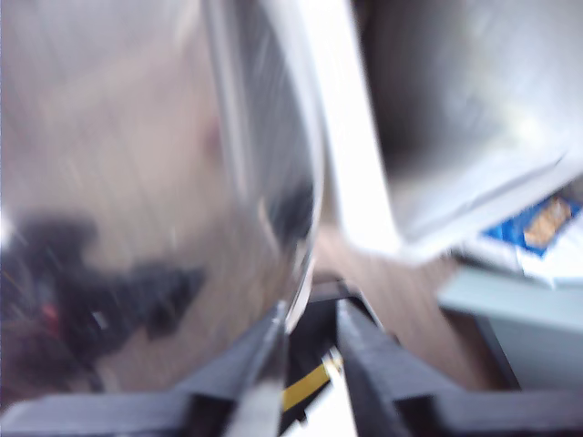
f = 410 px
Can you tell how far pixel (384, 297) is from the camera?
108 centimetres.
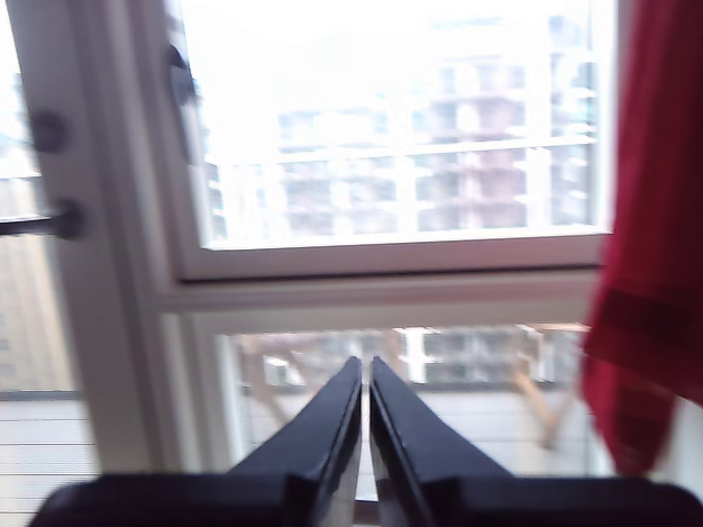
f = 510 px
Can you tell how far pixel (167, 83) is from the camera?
69 centimetres.
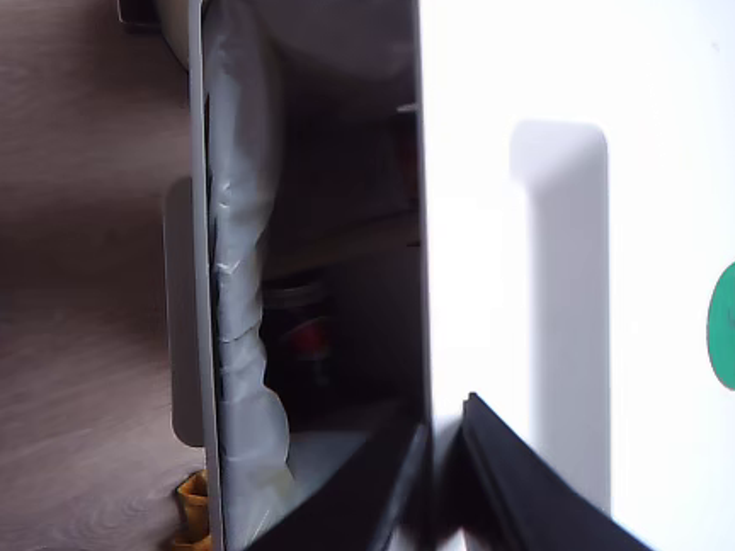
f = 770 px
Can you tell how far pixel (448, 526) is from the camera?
12 centimetres.
